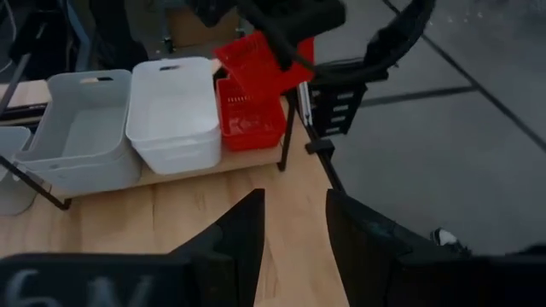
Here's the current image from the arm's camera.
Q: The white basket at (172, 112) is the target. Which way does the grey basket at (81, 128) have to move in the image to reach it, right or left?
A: Right
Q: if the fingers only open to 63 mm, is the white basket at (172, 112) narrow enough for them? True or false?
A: False
